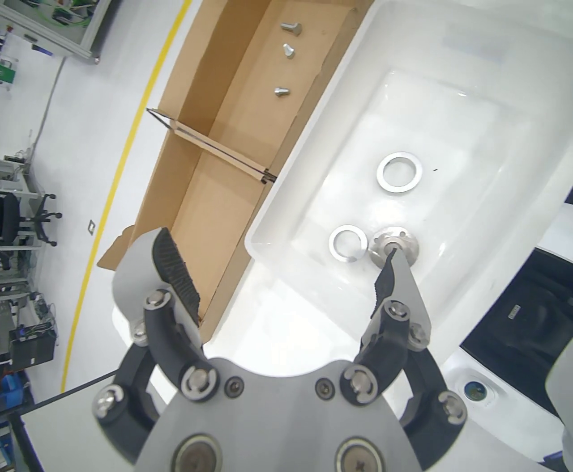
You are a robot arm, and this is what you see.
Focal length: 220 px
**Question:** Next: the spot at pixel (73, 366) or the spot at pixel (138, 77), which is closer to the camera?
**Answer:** spot at pixel (138, 77)

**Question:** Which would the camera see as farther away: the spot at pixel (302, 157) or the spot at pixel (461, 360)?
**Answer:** spot at pixel (461, 360)

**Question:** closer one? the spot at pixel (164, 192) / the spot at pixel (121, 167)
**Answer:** spot at pixel (164, 192)

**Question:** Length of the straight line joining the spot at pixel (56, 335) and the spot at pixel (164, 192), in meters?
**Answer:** 3.56

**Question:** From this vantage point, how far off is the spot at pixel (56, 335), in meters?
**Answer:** 2.47

